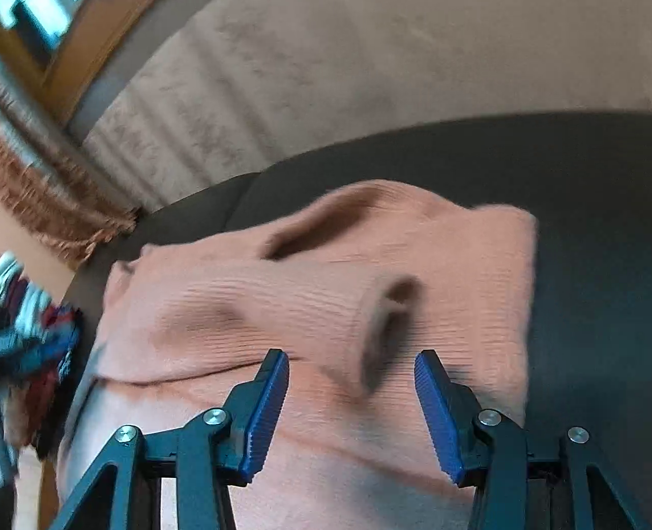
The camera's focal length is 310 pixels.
Prompt: is the point at x=303, y=91 more distant from the lens than the point at x=288, y=161
Response: no

Prompt: How much extra depth does the point at x=115, y=229 have over the point at x=465, y=7? Tell me briefly.
Response: by 405 mm

Prompt: I need to know which is nearer the camera, the point at x=314, y=430 or the point at x=92, y=291. Tell me briefly.
Response: The point at x=314, y=430 is in front.

Prompt: Measure the straight-line distance from the point at x=314, y=430 to the point at x=303, y=91. Tell me briefly.
Response: They're about 355 mm apart.

Prompt: What's the depth of the point at x=559, y=332 in this frame? Tell me briefly.
Response: It's 150 mm away.

Prompt: I'm wondering how far the point at x=559, y=332 is from the point at x=465, y=7. Tell me briefly.
Response: 293 mm or so.

